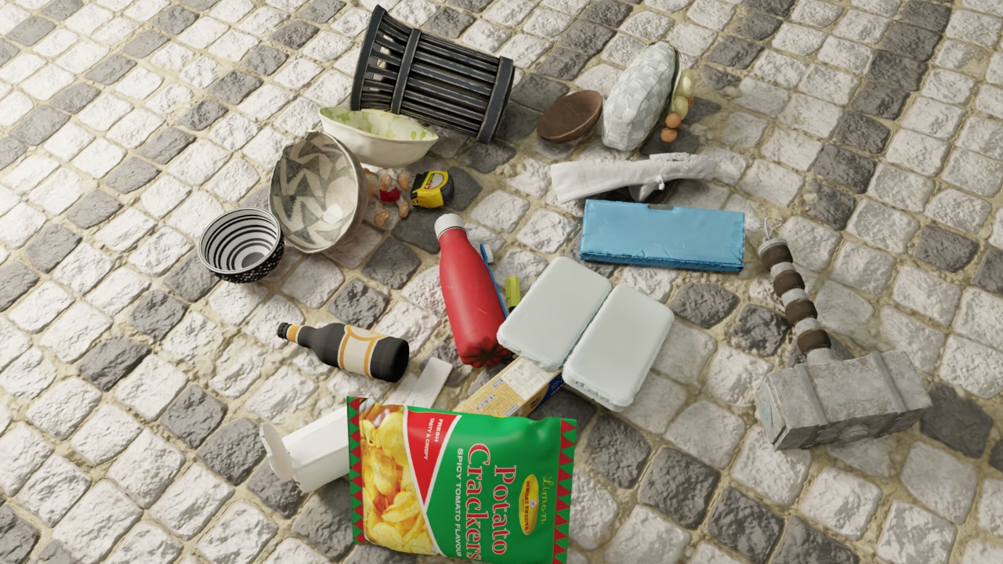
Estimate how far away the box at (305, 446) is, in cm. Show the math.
Edge pixels: (268, 461), (348, 444)
Physical span parallel to the image plane ≈ 9.7 cm
Apparent span = √((348 - 268)² + (461 - 444)²) = 82 px
Focal length ≈ 720 px
Distance from the camera = focal length × physical span / apparent span = 720 × 9.7 / 82 = 85.2 cm
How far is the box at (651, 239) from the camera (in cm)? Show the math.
Edge pixels: (581, 229), (744, 244)
Physical span parallel to the image plane ≈ 23.5 cm
Apparent span = √((744 - 581)² + (244 - 229)²) = 164 px
Distance from the camera = focal length × physical span / apparent span = 720 × 23.5 / 164 = 103.2 cm
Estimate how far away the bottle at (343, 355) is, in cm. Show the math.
Edge pixels: (277, 329), (408, 364)
Physical span parallel to the image plane ≈ 18.2 cm
Apparent span = √((408 - 277)² + (364 - 329)²) = 136 px
Distance from the camera = focal length × physical span / apparent span = 720 × 18.2 / 136 = 96.4 cm
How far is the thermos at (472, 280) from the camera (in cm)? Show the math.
Edge pixels: (448, 213), (490, 365)
Physical span parallel to the image plane ≈ 21.8 cm
Apparent span = √((490 - 448)² + (365 - 213)²) = 158 px
Distance from the camera = focal length × physical span / apparent span = 720 × 21.8 / 158 = 99.3 cm
